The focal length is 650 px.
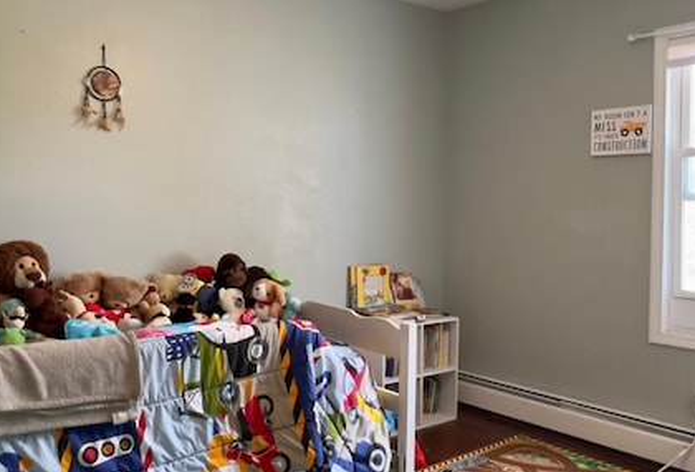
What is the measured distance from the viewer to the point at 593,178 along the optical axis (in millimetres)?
3453

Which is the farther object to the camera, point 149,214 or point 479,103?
point 479,103

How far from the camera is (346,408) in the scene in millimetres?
2238

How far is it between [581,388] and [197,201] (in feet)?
7.18

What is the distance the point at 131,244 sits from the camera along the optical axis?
2.75 metres

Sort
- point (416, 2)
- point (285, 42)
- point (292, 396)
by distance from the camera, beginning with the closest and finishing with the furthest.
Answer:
point (292, 396)
point (285, 42)
point (416, 2)

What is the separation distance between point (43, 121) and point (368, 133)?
1778 millimetres

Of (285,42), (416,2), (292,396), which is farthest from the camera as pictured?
(416,2)

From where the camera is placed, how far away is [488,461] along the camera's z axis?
311 cm

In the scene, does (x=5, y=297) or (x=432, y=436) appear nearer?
(x=5, y=297)

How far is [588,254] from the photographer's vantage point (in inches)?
137

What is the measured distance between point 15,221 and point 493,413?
277cm

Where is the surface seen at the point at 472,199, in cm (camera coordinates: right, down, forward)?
(74, -22, 400)

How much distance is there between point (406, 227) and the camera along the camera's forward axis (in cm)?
391

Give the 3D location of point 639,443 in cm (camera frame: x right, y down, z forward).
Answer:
(138, 99, 324)

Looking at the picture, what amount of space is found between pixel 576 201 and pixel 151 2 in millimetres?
2324

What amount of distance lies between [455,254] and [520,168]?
0.66 metres

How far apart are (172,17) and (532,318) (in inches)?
96.5

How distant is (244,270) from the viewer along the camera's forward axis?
9.32 ft

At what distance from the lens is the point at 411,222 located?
394cm

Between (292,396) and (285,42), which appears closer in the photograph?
(292,396)

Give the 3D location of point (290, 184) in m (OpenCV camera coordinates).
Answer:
(-0.30, -0.26, 3.32)

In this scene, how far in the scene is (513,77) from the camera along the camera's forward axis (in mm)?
3784
